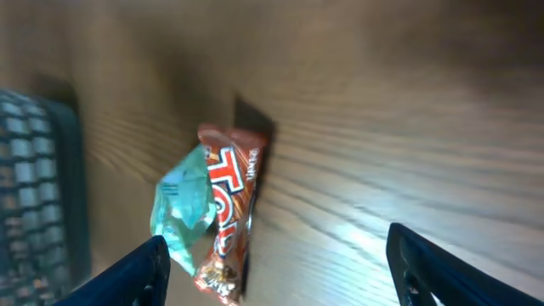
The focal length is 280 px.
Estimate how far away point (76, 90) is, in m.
0.42
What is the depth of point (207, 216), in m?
0.23
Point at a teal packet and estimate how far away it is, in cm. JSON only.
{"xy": [184, 206], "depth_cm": 22.3}
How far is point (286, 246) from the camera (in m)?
0.23
